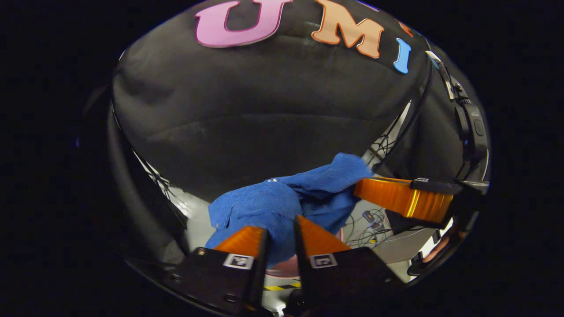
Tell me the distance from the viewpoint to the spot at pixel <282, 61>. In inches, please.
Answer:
about 11.9 in
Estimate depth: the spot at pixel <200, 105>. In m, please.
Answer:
about 0.333 m
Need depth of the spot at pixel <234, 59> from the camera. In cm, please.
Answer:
about 26.1 cm
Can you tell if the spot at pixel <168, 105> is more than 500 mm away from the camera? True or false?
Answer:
false
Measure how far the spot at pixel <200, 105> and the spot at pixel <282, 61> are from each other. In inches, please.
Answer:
about 10.8 in
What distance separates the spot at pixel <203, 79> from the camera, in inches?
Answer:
about 10.9 in
